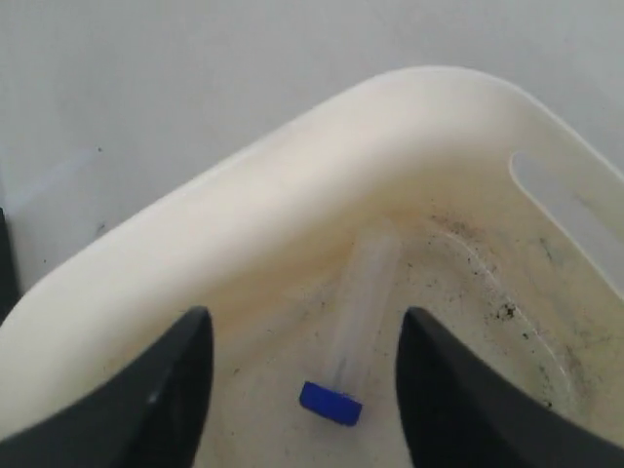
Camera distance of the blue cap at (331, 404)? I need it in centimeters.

That's 28 centimeters.

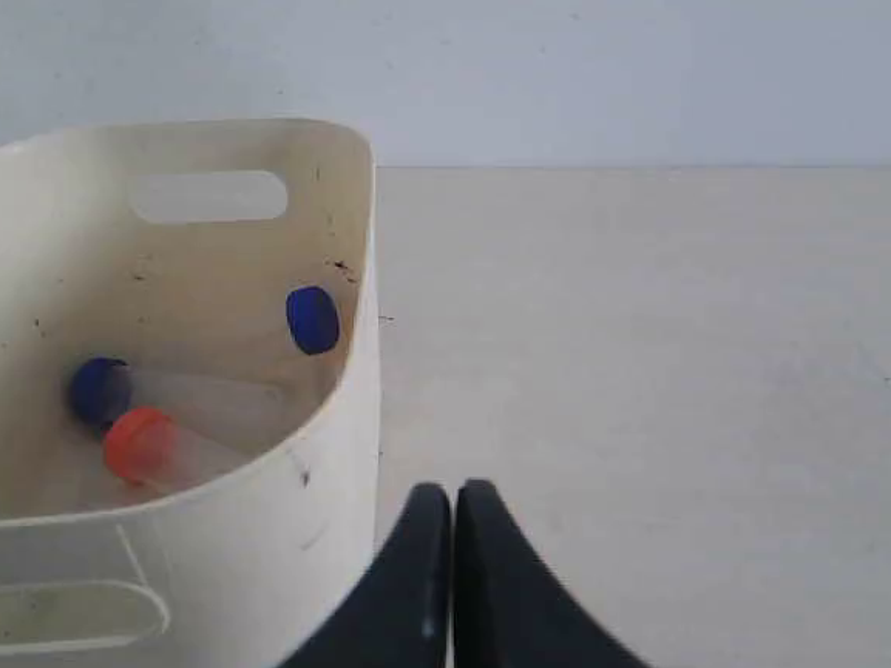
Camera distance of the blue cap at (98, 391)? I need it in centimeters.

That's 39 centimeters.

